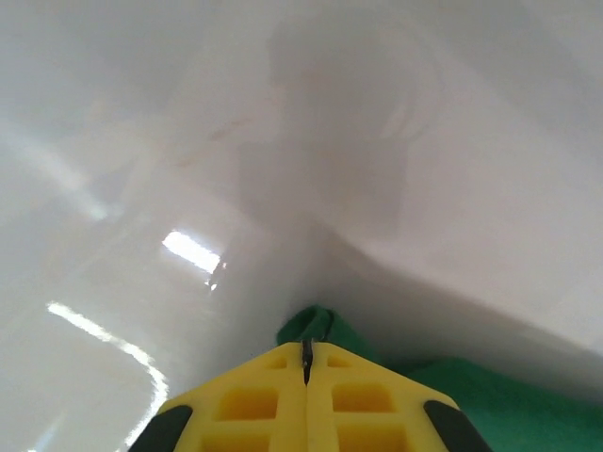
Comparing point 519,55 with point 387,273, the object at greater depth is point 387,273.
Seen from the camera, point 357,294 lies at a depth of 122 mm.
The distance from the camera to point 252,237 is 116 mm.
Point 546,195 is at a depth of 106 mm.
